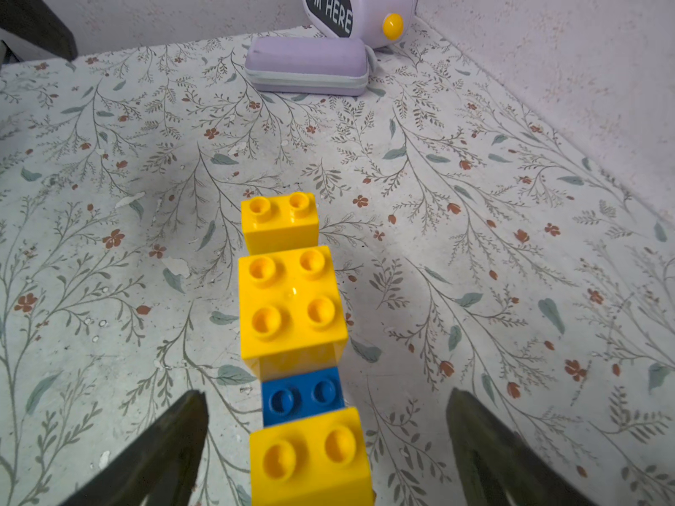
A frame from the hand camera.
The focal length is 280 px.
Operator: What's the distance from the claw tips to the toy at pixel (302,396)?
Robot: 0.010 m.
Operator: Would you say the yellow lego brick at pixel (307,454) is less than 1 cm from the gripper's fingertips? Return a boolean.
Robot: False
